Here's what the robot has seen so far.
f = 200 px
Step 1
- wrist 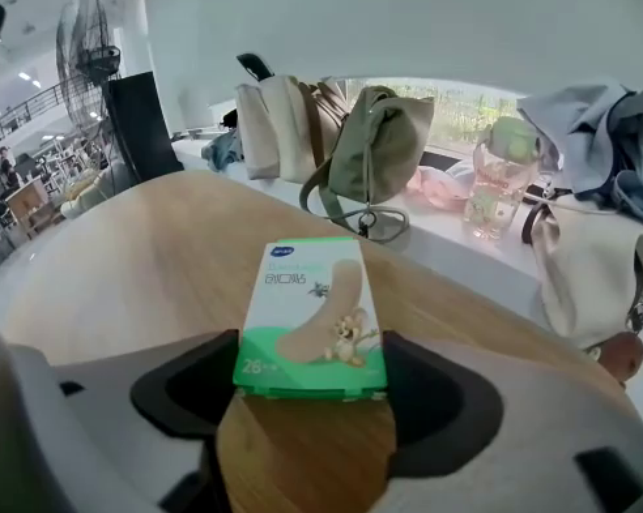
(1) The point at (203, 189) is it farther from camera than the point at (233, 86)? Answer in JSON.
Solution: {"value": false}
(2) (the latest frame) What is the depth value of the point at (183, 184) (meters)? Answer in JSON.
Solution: {"value_m": 0.355}
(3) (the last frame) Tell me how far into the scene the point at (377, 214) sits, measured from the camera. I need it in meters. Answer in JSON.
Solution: {"value_m": 0.323}
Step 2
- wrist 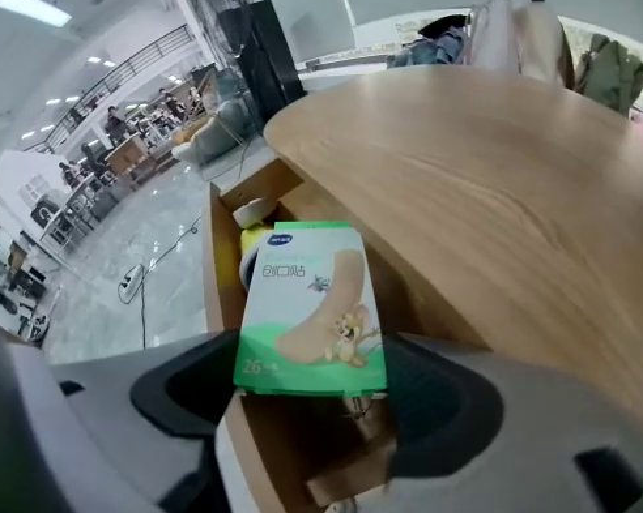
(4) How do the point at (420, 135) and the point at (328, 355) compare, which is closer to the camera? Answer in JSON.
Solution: {"value": "point at (328, 355)"}
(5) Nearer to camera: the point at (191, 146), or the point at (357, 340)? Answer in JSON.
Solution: {"value": "point at (357, 340)"}
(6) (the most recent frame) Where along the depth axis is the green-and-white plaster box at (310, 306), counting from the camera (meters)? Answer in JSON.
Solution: {"value_m": 0.099}
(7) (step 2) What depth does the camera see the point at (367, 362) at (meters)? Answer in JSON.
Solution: {"value_m": 0.082}
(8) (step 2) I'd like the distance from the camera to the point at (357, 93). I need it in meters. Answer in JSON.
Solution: {"value_m": 0.250}
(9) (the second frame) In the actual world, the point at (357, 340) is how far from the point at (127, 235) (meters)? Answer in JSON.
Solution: {"value_m": 2.254}
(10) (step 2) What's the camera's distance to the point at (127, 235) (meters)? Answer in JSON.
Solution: {"value_m": 1.361}
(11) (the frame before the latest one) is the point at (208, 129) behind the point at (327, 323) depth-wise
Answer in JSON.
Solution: {"value": true}
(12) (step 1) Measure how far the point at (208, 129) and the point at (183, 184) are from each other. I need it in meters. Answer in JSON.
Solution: {"value_m": 1.286}
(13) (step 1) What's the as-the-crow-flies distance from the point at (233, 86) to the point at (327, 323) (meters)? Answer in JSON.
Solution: {"value_m": 1.116}
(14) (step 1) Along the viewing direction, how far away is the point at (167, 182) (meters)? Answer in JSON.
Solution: {"value_m": 0.383}
